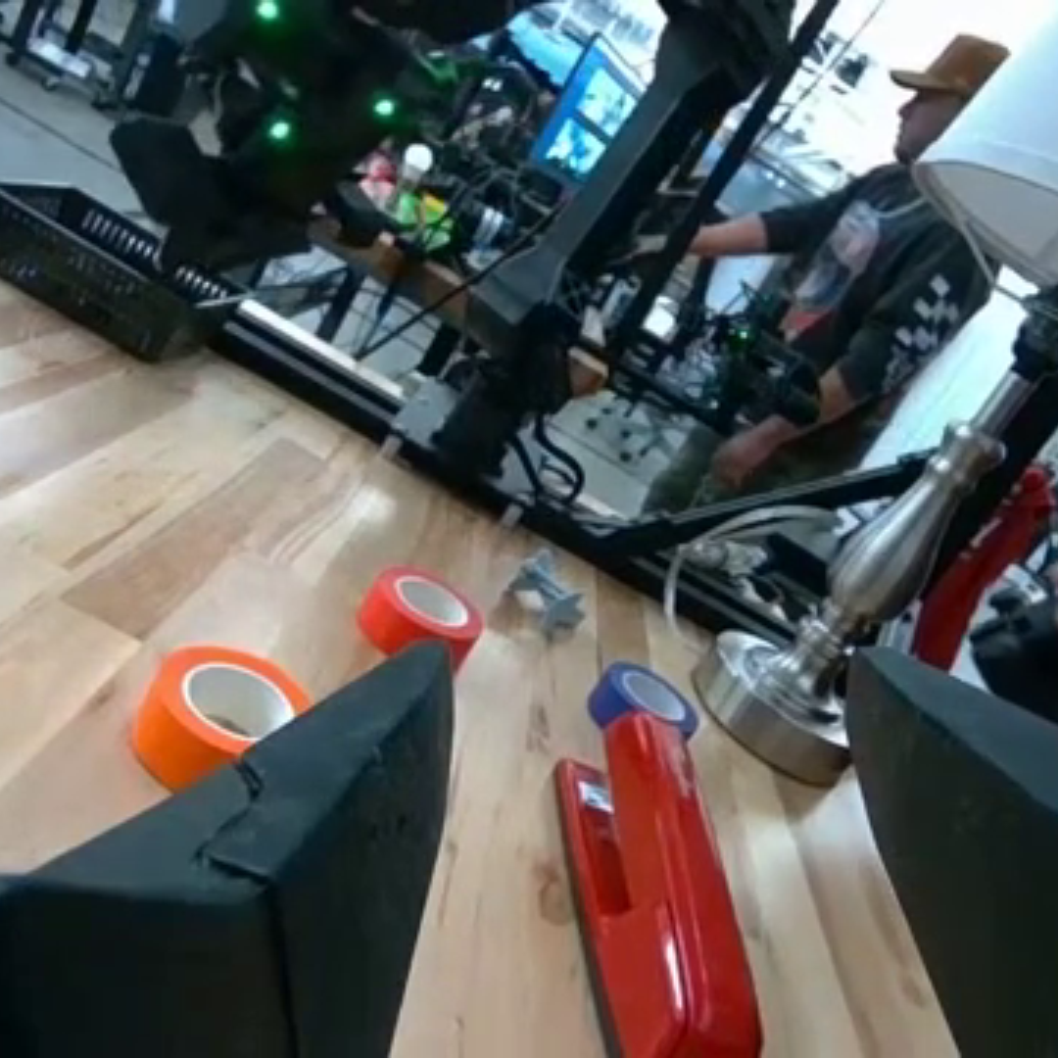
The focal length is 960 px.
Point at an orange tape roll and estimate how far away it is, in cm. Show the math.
Location: (224, 695)
Edges: (135, 753), (267, 660)
Span in the image = √((267 − 135)² + (753 − 660)²) = 161 px
Actual span ≈ 5.9 cm
Distance = focal length × actual span ÷ span in the image = 960 × 5.9 ÷ 161 = 35.2 cm
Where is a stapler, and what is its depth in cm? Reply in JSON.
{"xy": [668, 971], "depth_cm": 33.9}
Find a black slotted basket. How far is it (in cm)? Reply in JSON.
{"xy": [63, 245], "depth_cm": 60.5}
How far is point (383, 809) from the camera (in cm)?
7.8
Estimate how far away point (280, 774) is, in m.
0.072
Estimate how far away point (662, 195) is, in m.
0.744
